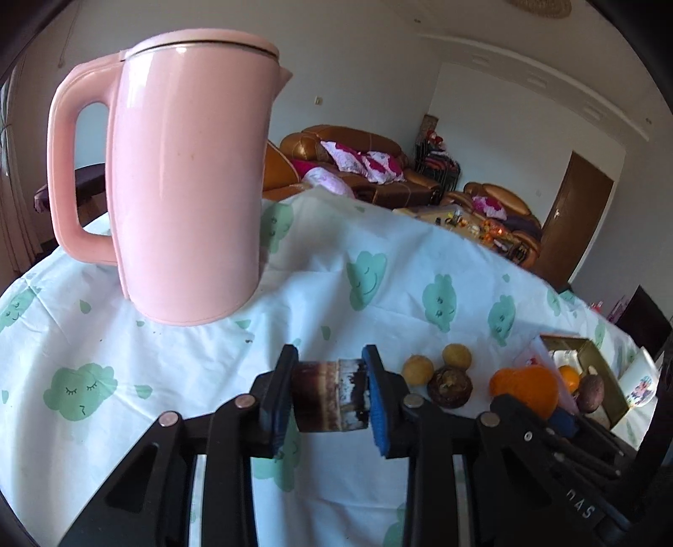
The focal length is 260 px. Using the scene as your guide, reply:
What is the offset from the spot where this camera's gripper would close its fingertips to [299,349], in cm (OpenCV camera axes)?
(-2.1, 0.9, 4.9)

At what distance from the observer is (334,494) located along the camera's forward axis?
4.41 inches

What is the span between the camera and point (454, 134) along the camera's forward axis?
3.443 m

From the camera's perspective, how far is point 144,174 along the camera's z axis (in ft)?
0.381

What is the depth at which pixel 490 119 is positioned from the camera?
2916 millimetres

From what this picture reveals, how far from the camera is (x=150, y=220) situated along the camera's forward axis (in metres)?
0.136

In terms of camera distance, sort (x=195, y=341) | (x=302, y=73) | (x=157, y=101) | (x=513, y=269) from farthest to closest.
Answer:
1. (x=302, y=73)
2. (x=513, y=269)
3. (x=195, y=341)
4. (x=157, y=101)

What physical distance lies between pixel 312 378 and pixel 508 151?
182.19 inches

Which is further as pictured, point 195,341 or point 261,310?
point 261,310

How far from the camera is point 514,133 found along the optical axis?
108.13 inches

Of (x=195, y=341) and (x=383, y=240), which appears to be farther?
(x=383, y=240)

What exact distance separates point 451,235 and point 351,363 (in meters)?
0.254

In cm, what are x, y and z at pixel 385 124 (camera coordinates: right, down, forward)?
(80.7, -232.5, 308.0)

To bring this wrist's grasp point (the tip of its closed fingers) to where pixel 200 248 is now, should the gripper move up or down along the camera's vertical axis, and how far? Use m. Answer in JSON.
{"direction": "up", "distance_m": 0.062}

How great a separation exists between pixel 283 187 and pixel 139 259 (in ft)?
3.043

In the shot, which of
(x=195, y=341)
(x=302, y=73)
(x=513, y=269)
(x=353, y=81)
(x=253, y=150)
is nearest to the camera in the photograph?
(x=253, y=150)

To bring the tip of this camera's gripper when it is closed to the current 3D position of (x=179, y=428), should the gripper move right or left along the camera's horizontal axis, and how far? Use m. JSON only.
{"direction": "left", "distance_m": 0.046}

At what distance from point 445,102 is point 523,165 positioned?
5.596ft

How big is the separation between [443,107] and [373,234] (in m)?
4.789

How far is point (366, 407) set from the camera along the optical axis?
0.309 ft

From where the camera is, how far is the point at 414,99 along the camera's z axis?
3.139m

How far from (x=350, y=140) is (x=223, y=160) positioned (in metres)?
2.823

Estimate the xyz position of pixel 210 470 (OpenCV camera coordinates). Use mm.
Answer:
(-29, 45, 47)

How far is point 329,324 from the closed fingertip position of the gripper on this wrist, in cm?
7.7

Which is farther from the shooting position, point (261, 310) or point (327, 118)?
point (327, 118)

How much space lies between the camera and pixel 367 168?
2321mm

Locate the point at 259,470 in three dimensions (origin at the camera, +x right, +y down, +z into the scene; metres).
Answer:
(-0.036, 0.095, 0.107)
